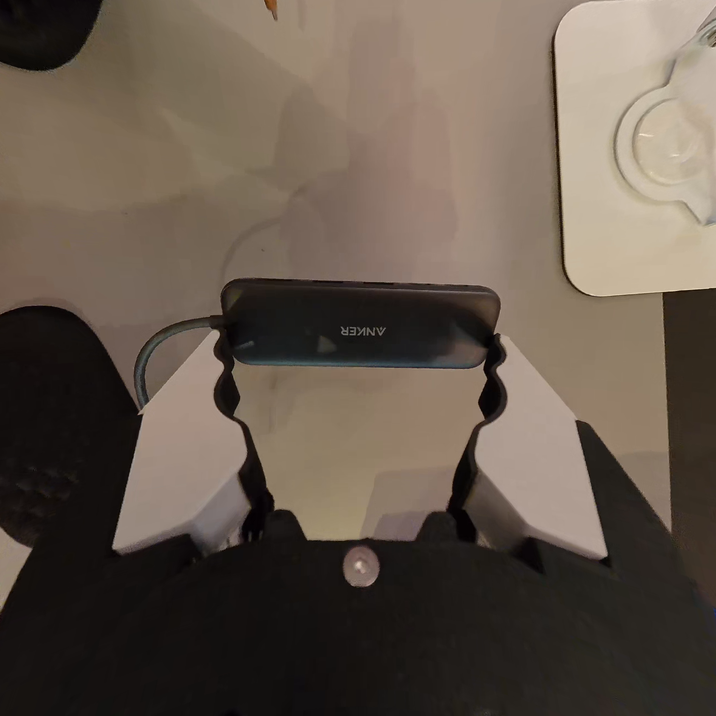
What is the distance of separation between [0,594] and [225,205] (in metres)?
0.368

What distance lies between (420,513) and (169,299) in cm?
27.1

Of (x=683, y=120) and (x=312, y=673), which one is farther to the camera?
(x=683, y=120)

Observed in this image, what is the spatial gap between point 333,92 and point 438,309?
225 mm

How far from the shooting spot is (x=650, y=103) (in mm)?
235

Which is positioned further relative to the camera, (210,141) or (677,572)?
(210,141)

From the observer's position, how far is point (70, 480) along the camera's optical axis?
0.760 feet

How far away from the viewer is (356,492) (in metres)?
0.255

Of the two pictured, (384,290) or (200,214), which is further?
(200,214)

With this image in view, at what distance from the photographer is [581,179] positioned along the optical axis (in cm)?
24.2

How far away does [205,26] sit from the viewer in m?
0.237

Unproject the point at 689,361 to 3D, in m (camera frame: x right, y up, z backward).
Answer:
(0.277, -0.003, -0.253)

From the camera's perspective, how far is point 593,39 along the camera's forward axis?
0.237m

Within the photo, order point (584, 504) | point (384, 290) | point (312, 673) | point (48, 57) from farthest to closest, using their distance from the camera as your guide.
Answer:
point (48, 57) → point (384, 290) → point (584, 504) → point (312, 673)

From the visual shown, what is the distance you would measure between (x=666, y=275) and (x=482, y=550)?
316 millimetres

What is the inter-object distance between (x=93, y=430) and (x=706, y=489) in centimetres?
50.1

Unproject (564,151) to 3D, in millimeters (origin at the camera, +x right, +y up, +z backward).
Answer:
(163, 164, -240)

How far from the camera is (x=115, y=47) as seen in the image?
23.7cm

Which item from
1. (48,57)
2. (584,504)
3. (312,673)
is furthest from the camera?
(48,57)

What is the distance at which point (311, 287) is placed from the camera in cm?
12.7

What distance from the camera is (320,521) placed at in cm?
25.6

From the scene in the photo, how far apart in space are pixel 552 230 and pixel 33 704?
12.79 inches

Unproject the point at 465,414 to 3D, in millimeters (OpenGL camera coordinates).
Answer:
(89, -47, -254)
